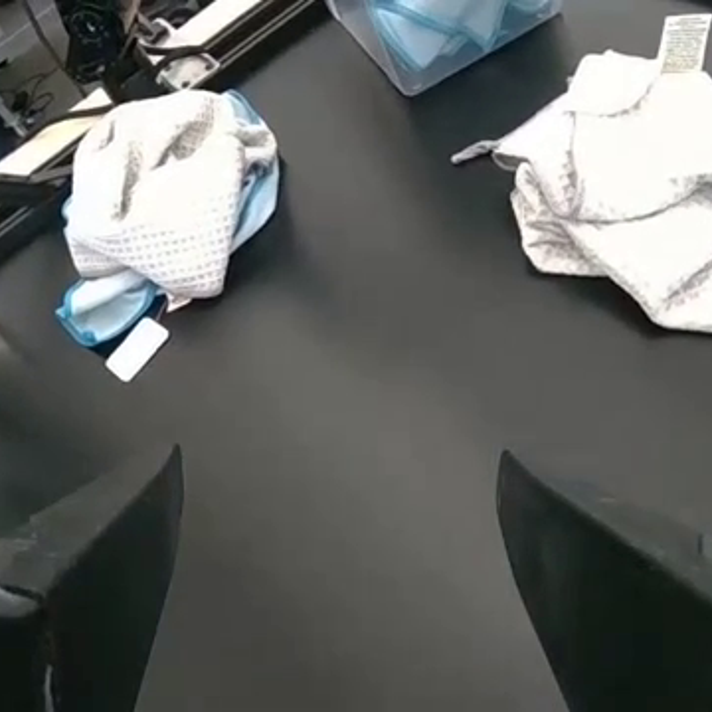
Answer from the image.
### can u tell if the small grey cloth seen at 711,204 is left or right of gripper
right

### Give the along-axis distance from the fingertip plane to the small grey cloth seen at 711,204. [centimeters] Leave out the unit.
24.2

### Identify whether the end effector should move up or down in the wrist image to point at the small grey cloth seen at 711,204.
up

